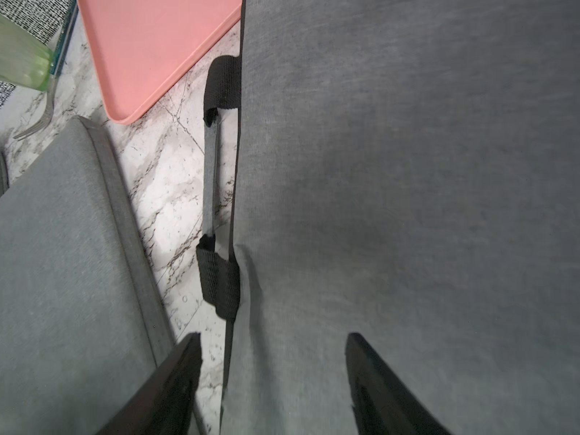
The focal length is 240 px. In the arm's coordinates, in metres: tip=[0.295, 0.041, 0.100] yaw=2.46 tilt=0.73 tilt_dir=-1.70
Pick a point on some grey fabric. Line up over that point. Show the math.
Grey fabric: pixel (433, 210)
Going straight down, the gripper lands at: (318, 319)
Offset right in the image ≈ 0.062 m
Offset up in the image ≈ 0.055 m
Image right, in the arm's axes = (cos(yaw), sin(yaw)) = (cos(2.46), sin(2.46)) = (-0.777, 0.630)
Image up, in the arm's axes = (-sin(yaw), cos(yaw)) = (-0.630, -0.777)
Move = offset right × image right + offset up × image up = 0.062 × (-0.777, 0.630) + 0.055 × (-0.630, -0.777) = (-0.083, -0.004) m
Target = tip + move = (0.295, 0.041) + (-0.083, -0.004) = (0.212, 0.037) m
Length of the move = √((-0.083)² + (-0.004)²) = 0.083 m
Already lined up (within 0.02 m)? 0.083 ≥ 0.02, so no
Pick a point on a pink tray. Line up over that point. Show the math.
Pink tray: pixel (148, 38)
Going straight down, the gripper lands at: (318, 319)
Offset right in the image ≈ -0.201 m
Offset up in the image ≈ 0.265 m
Image right, in the arm's axes = (cos(yaw), sin(yaw)) = (cos(2.46), sin(2.46)) = (-0.777, 0.630)
Image up, in the arm's axes = (-sin(yaw), cos(yaw)) = (-0.630, -0.777)
Move = offset right × image right + offset up × image up = -0.201 × (-0.777, 0.630) + 0.265 × (-0.630, -0.777) = (-0.011, -0.333) m
Target = tip + move = (0.295, 0.041) + (-0.011, -0.333) = (0.284, -0.292) m
Length of the move = √((-0.011)² + (-0.333)²) = 0.333 m
Already lined up (within 0.02 m)? 0.333 ≥ 0.02, so no
